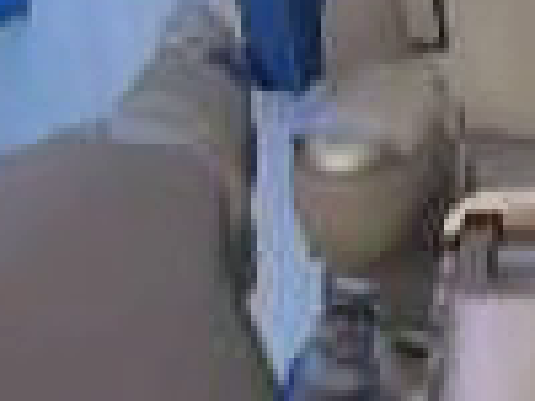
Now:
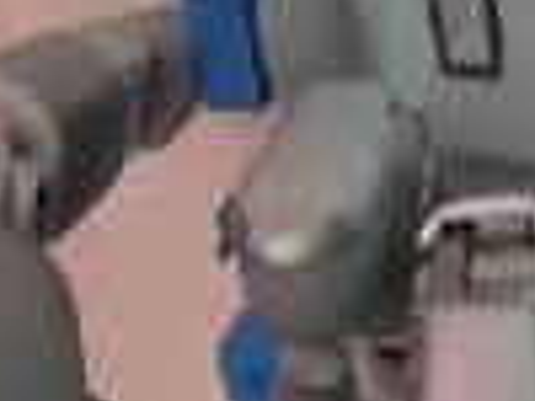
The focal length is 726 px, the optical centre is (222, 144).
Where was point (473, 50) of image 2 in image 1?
out of view
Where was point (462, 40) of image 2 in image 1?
out of view
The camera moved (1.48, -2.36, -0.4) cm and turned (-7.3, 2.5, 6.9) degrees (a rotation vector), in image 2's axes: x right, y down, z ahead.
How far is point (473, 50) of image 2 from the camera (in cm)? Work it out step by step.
In image 1: out of view, so can't triangulate
Depth by eye: about 11.2 cm
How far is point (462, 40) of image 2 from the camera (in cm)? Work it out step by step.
In image 1: out of view, so can't triangulate
Depth by eye: about 11.2 cm
